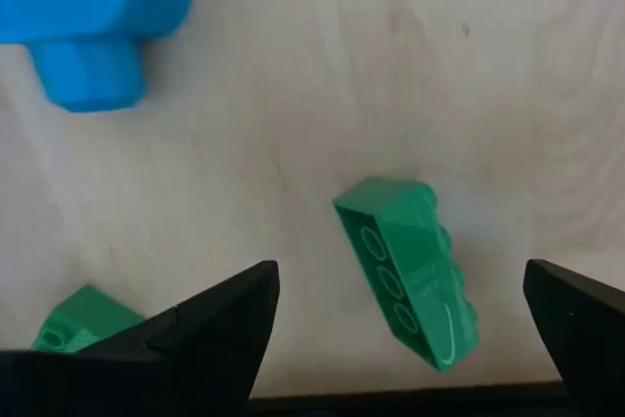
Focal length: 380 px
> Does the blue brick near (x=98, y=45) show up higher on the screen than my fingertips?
yes
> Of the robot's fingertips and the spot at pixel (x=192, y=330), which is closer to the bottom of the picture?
the spot at pixel (x=192, y=330)
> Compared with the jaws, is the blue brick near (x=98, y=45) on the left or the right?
left
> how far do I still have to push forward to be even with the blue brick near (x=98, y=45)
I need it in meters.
about 0.016 m
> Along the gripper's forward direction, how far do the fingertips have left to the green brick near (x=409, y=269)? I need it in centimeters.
about 0.8 cm
